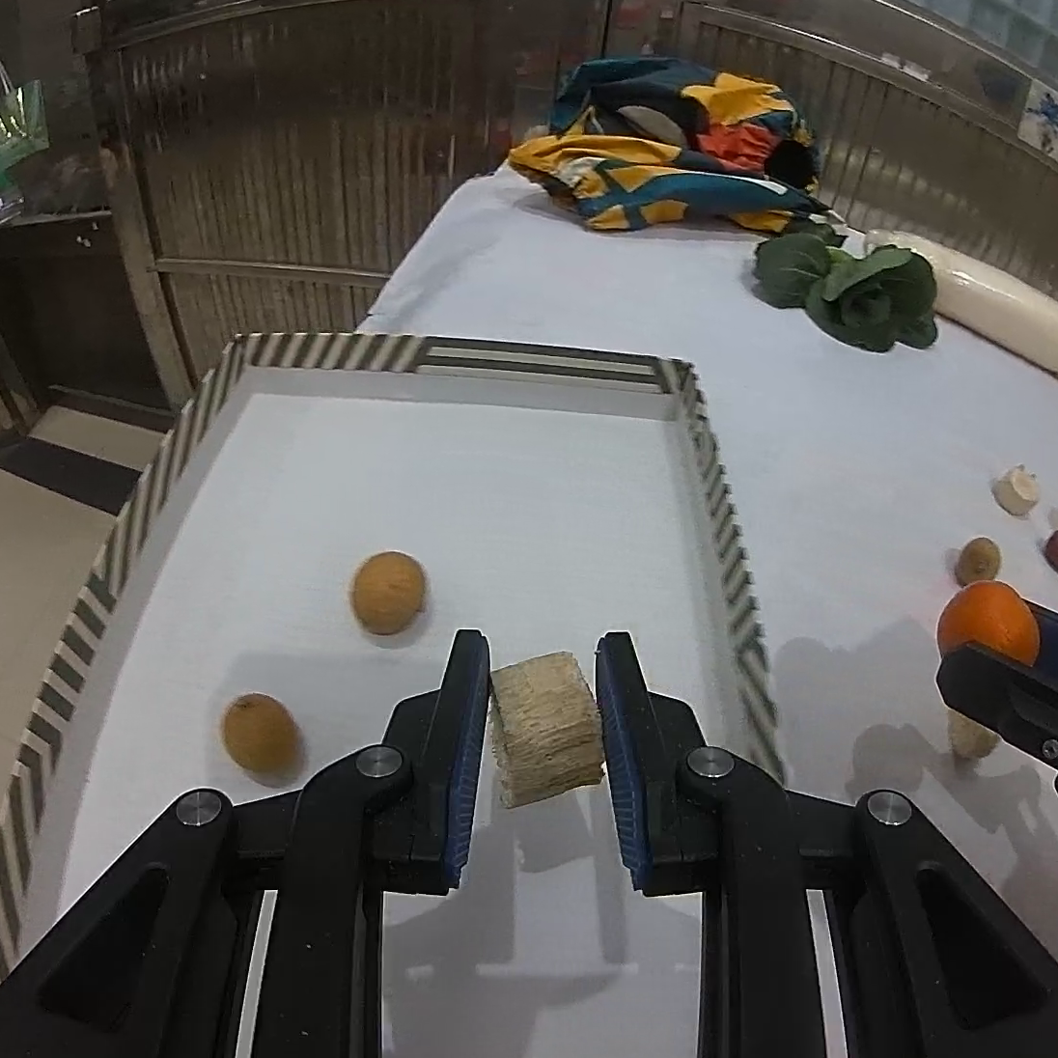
Question: Give the pale cut chunk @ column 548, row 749's coordinates in the camera frame, in millimeters, with axes x right, y down, z forward.
Answer: (2, 46, 109)

